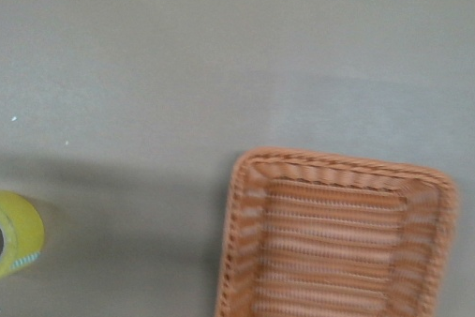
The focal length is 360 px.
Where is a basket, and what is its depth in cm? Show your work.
Position in the image: (336, 244)
Opposite edges: (220, 283), (433, 311)
Apparent size = √((433 - 220)² + (311 - 283)²) = 215 px
True size ≈ 24.5 cm
Depth = focal length · true size / apparent size = 360 · 24.5 / 215 = 41.0 cm
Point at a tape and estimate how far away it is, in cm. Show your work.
Position in the image: (11, 225)
Opposite edges: (11, 192), (11, 272)
Apparent size = 272 - 192 = 80 px
True size ≈ 9.7 cm
Depth = focal length · true size / apparent size = 360 · 9.7 / 80 = 43.6 cm
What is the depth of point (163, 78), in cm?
43.1
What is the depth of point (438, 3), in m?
0.413
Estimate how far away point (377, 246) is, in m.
0.455
